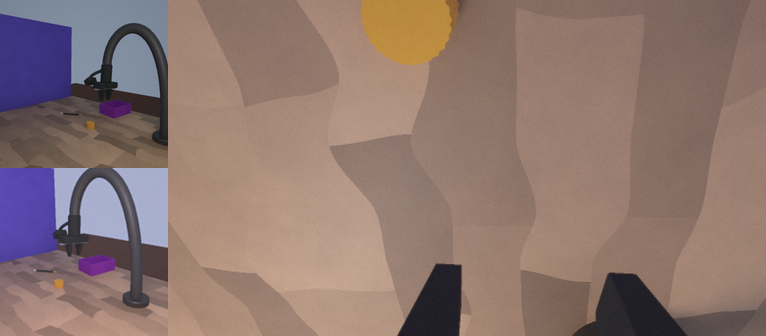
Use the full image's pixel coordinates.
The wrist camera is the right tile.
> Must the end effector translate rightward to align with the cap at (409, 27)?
No.
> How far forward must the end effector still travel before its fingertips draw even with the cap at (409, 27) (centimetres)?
10.4 centimetres.
